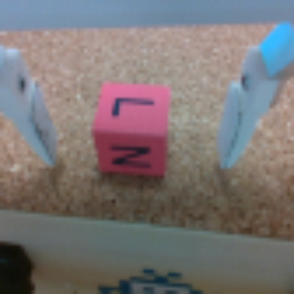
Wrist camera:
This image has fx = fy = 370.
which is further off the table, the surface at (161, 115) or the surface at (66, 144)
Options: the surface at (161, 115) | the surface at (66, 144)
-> the surface at (161, 115)
